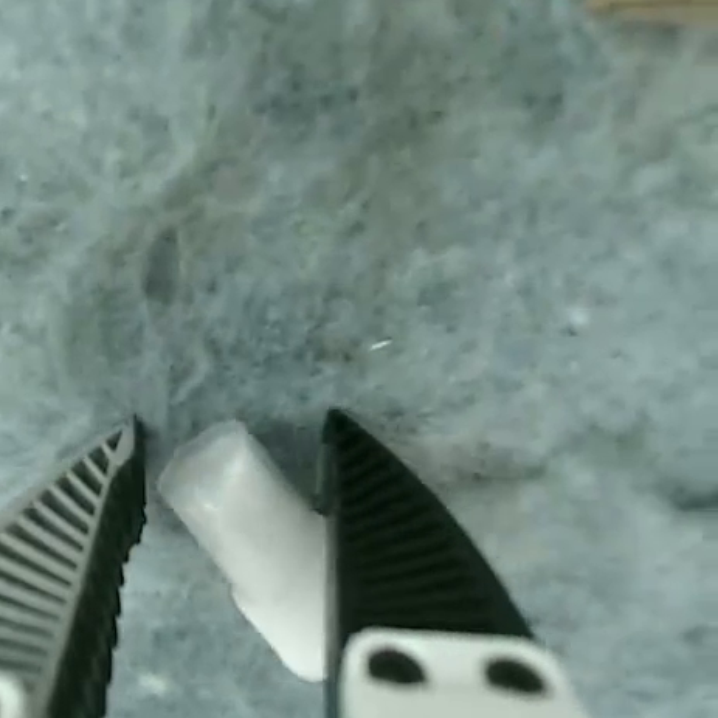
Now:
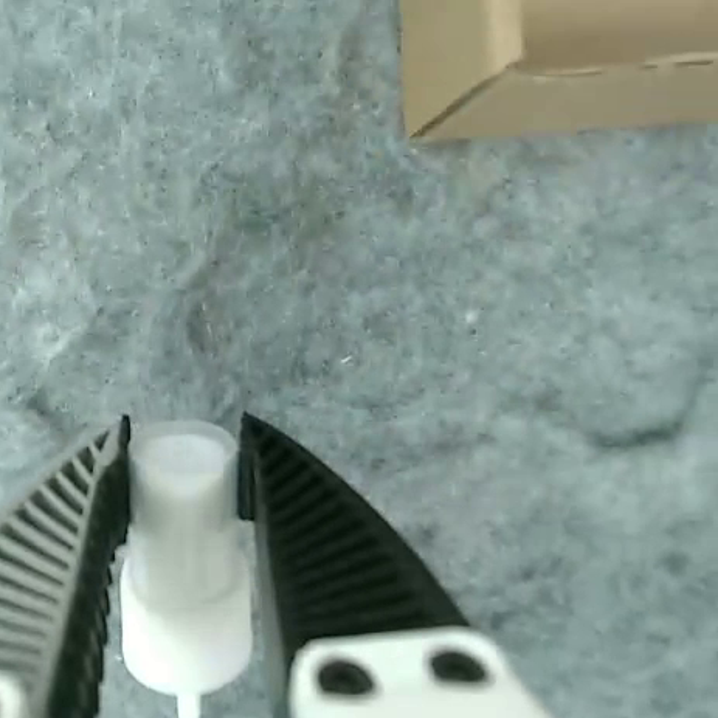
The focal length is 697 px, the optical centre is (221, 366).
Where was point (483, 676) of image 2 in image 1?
on the gripper
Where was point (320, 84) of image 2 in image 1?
out of view
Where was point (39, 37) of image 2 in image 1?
out of view
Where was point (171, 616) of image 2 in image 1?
out of view
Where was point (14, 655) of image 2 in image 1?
on the gripper
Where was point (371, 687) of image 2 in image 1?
on the gripper
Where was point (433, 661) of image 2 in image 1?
on the gripper
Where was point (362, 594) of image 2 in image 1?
on the gripper
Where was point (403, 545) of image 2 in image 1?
on the gripper
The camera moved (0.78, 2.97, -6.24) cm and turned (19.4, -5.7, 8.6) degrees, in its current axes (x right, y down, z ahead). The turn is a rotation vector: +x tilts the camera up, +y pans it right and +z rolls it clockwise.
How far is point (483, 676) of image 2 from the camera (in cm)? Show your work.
Match in image 1: it moves with the camera, so can't triangulate
Depth by eye ~ 7.5 cm
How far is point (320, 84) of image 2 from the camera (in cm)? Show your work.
Match in image 1: out of view, so can't triangulate
Depth by eye ~ 15.8 cm
